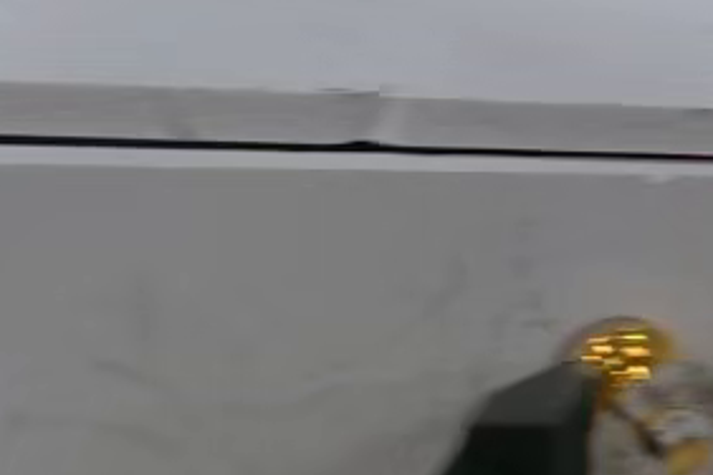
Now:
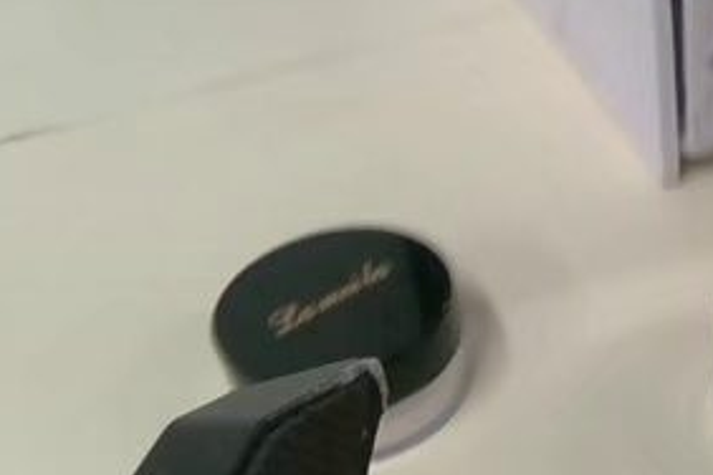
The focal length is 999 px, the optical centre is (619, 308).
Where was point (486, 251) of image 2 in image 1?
out of view
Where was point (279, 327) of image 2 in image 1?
out of view
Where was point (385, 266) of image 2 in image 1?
out of view
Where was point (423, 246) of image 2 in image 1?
out of view
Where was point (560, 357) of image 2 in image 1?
out of view
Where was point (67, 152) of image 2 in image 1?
out of view
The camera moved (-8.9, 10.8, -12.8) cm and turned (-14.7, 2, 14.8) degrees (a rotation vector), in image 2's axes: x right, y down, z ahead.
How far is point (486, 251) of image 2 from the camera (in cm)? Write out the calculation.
In image 1: out of view, so can't triangulate
Depth by eye ≈ 26.5 cm
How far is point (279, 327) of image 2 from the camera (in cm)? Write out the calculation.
In image 1: out of view, so can't triangulate
Depth by eye ≈ 21.3 cm
